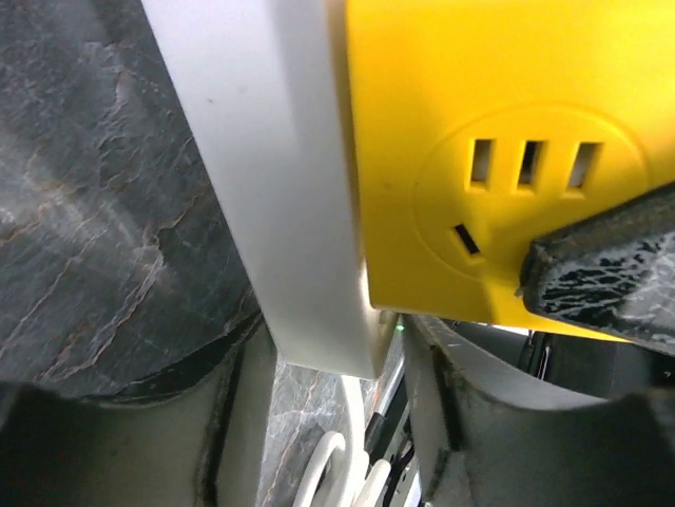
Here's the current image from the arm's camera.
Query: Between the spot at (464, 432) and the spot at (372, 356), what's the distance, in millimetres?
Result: I'd say 40 mm.
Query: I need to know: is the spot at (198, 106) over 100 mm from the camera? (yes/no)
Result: No.
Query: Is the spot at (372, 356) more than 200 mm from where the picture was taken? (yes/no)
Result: No.
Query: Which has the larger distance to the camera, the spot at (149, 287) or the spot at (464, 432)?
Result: My answer is the spot at (149, 287).
